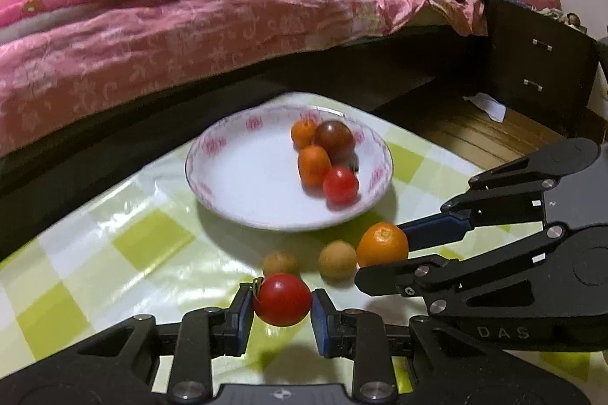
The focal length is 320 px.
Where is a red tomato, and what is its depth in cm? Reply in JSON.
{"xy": [340, 185], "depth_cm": 24.8}
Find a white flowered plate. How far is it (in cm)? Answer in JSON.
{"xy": [245, 180], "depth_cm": 28.9}
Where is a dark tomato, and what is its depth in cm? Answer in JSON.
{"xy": [333, 136], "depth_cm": 28.1}
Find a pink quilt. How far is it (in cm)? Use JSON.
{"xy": [150, 30], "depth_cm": 26.5}
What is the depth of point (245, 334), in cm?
11.2
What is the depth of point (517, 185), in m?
0.128
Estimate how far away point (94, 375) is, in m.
0.055
